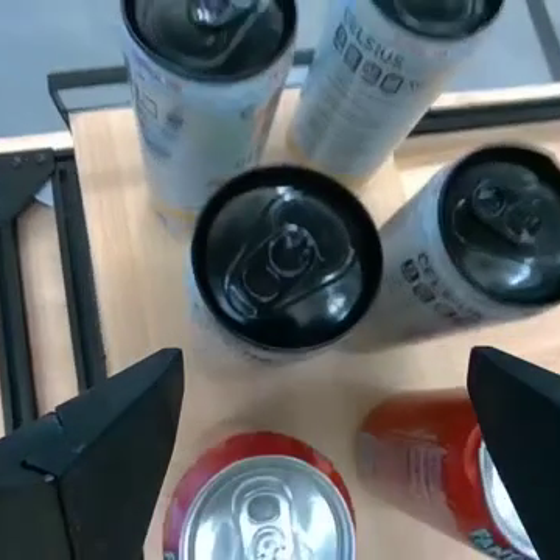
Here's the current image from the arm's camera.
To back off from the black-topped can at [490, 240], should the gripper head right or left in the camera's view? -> left
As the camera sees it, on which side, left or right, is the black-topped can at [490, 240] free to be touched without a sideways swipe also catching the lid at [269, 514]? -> right
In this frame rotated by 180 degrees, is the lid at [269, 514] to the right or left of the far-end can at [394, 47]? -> right
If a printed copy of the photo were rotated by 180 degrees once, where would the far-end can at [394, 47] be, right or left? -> left
